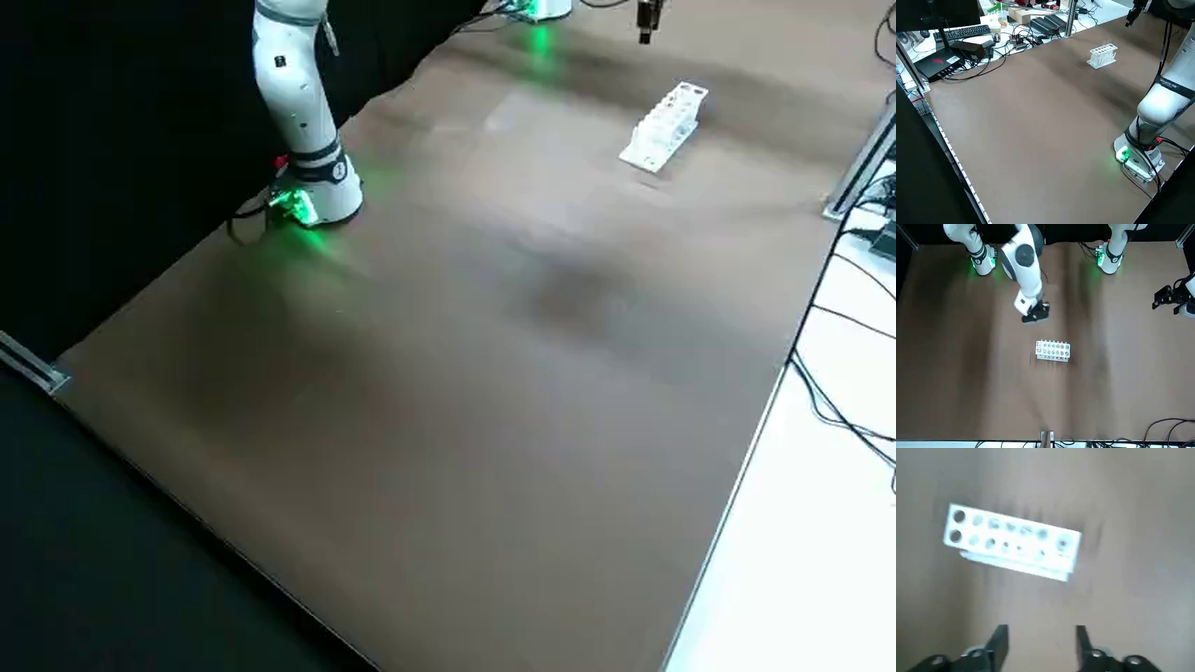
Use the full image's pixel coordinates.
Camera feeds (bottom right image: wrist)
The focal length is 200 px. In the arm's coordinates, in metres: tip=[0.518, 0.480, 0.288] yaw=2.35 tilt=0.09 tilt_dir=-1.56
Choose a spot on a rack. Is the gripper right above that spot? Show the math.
Rack: pixel (1011, 542)
Going straight down, the gripper lands at: (1059, 581)
Offset right in the image ~ -0.077 m
Offset up in the image ~ 0.079 m
Image right, in the arm's axes = (cos(yaw), sin(yaw)) = (cos(2.35), sin(2.35)) = (-0.703, 0.711)
Image up, in the arm's axes = (-sin(yaw), cos(yaw)) = (-0.711, -0.703)
Move = offset right * image right + offset up * image up = -0.077 * (-0.703, 0.711) + 0.079 * (-0.711, -0.703) = (-0.002, -0.110) m
Goal = tip + move = (0.518, 0.480) + (-0.002, -0.110) = (0.516, 0.370) m
Distance to move = sqrt((-0.002)**2 + (-0.110)**2) = 0.110 m
Lined up (within 0.02 m)? 0.110 >= 0.02, so no
